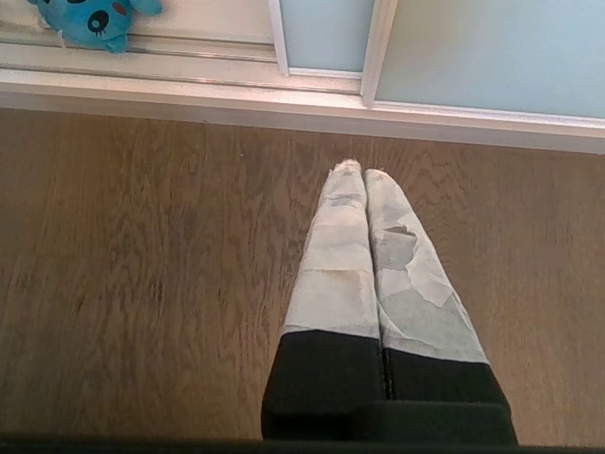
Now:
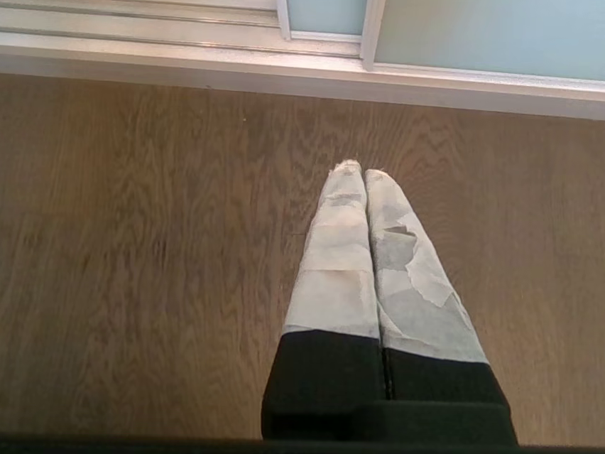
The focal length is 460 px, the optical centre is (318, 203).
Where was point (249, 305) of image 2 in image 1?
[247, 348]
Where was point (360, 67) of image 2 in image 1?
[360, 104]
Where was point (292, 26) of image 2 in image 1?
[290, 63]
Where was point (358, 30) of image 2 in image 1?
[359, 67]
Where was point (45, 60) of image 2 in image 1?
[38, 96]
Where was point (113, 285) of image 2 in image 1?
[108, 327]
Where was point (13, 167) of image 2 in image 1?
[5, 205]
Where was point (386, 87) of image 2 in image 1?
[387, 123]
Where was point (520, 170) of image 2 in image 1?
[524, 207]
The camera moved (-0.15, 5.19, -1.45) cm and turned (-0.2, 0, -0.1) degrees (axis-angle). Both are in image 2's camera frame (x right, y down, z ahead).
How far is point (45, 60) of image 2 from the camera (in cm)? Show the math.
Match in image 1: (38, 96)
Lens distortion: small
Corrected for the turn = (38, 96) rotated by (0.2, 0, 0.1) degrees = (38, 94)
Parallax in y = 94 − 60 = 34 px
Pixels from centre = 94 − 203 = -109 px
Depth = (focal length × move down − pixels from centre × move ahead) / parallax = (460 × 5.19 − (-109) × (-1.45)) / 34 = (2387.4 − 158.05) / 34 = 2229.35 / 34 = 65.6 cm
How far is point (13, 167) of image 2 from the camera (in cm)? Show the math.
Match in image 1: (5, 205)
Lens distortion: small
Corrected for the turn = (5, 205) rotated by (0.2, 0, 0.1) degrees = (5, 203)
Parallax in y = 203 − 167 = 36 px
Pixels from centre = 203 − 203 = 0 px
Depth = (focal length × move down − pixels from centre × move ahead) / parallax = (460 × 5.19 − 0 × (-1.45)) / 36 = (2387.4 − 0) / 36 = 2387.4 / 36 = 66.3 cm
